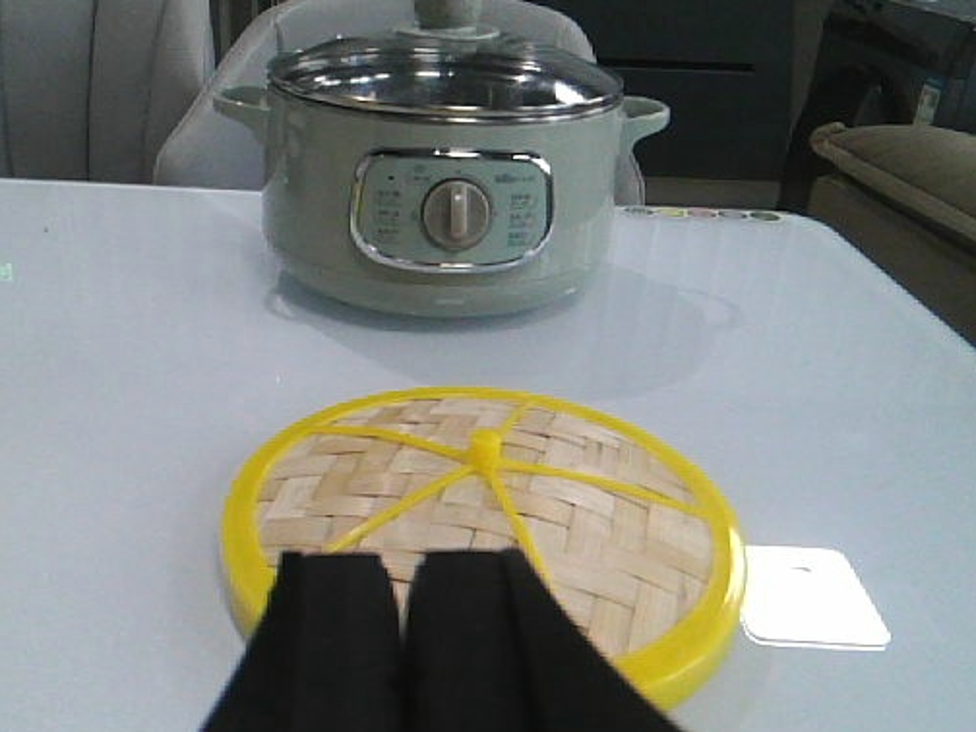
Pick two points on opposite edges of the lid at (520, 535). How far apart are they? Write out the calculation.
Physical span ~ 21.3 cm
Opposite edges: (234, 482), (742, 576)
Apparent span = sqrt((742 - 234)**2 + (576 - 482)**2) = 517 px
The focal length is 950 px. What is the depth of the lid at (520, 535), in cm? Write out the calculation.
Depth = focal length * physical span / apparent span = 950 * 21.3 / 517 = 39.1 cm
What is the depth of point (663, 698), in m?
0.329
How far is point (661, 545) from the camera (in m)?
0.380
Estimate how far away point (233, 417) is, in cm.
51.3
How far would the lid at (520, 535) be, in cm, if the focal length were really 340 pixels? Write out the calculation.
Depth = focal length * physical span / apparent span = 340 * 21.3 / 517 = 14.0 cm
